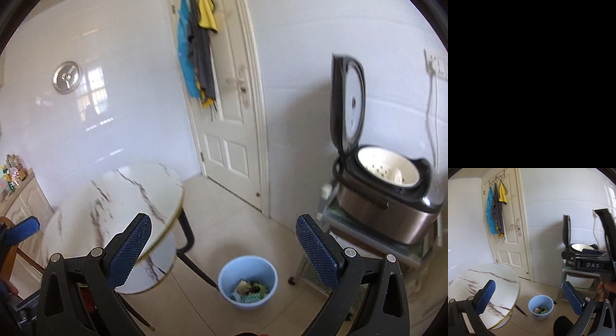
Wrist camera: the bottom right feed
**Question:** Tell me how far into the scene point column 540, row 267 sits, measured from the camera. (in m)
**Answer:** 1.227

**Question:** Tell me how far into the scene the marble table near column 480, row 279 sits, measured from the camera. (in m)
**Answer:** 0.417

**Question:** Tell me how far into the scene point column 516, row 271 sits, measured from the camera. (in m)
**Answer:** 1.527

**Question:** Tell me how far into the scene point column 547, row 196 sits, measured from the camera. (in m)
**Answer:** 0.780

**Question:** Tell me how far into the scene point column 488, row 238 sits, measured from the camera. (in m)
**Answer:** 1.550

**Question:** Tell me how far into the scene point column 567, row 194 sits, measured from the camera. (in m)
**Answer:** 0.674

